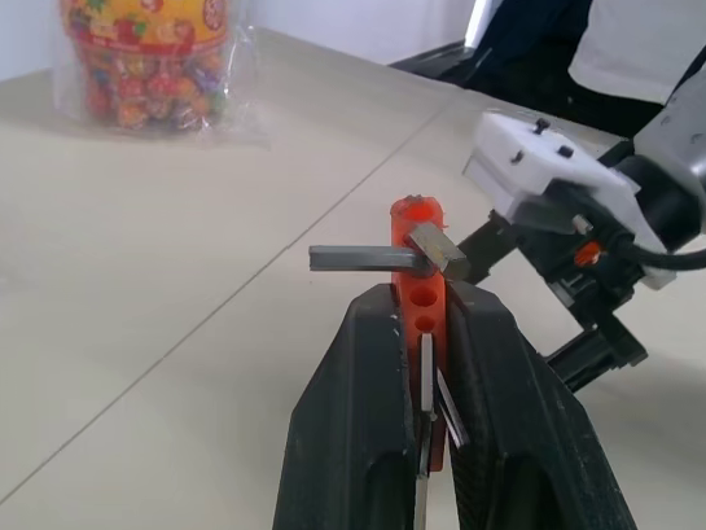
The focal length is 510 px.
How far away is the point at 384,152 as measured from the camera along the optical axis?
19.98 inches

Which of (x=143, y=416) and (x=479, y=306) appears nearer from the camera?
(x=479, y=306)

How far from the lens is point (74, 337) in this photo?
28.3 centimetres

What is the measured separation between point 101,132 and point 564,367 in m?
0.431

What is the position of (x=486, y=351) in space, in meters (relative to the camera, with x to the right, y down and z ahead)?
(0.019, 0.012, 0.071)

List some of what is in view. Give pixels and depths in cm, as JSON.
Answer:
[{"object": "holder", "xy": [417, 285], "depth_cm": 8.6}]

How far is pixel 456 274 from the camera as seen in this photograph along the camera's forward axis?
85 millimetres

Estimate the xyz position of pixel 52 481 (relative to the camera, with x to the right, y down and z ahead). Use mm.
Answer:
(-130, 94, 224)

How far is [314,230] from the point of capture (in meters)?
0.391

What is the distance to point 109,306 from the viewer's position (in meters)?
0.303

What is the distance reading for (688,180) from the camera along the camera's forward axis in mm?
201

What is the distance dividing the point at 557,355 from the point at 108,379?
0.220 meters

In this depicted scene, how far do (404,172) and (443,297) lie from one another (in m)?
0.408

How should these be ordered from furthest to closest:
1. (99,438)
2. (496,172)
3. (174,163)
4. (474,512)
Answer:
(174,163) > (99,438) > (496,172) > (474,512)

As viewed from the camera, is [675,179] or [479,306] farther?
[675,179]

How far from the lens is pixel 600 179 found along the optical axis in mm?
176

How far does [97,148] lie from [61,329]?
21.1 centimetres

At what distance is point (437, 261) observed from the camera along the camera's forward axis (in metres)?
0.085
